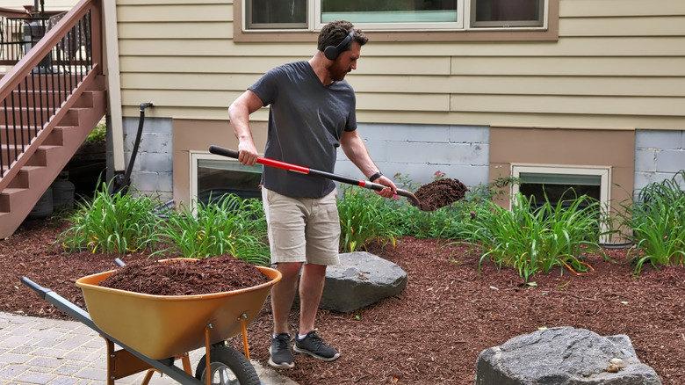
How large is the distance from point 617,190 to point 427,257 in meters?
2.08

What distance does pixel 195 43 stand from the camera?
7.76m

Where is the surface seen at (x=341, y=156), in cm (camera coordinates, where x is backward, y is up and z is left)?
(-759, 36, 1)

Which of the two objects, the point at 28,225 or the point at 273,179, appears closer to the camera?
the point at 273,179

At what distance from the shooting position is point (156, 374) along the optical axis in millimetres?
4016

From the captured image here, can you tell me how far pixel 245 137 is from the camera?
3.50m

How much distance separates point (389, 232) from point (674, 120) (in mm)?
2756

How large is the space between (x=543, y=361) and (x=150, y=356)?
63.1 inches

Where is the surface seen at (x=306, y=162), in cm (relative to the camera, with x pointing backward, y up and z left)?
(-390, 16, 19)

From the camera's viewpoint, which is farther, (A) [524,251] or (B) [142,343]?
(A) [524,251]

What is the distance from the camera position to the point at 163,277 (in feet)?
10.2

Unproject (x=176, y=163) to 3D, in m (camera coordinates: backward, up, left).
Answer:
(-8.00, 0.30, 1.74)

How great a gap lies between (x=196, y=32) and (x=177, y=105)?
0.78 meters

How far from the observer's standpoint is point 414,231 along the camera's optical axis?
675 centimetres

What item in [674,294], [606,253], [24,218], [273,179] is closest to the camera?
[273,179]

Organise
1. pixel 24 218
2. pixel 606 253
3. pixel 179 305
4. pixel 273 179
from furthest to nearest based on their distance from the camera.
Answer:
pixel 24 218 > pixel 606 253 > pixel 273 179 > pixel 179 305

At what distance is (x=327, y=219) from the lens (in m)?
4.08

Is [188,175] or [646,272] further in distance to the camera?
[188,175]

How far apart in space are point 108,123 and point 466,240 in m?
4.12

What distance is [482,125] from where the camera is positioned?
7148 millimetres

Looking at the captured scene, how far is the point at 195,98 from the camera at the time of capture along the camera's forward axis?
308 inches

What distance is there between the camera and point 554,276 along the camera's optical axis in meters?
5.28

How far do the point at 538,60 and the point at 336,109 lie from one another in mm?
3514
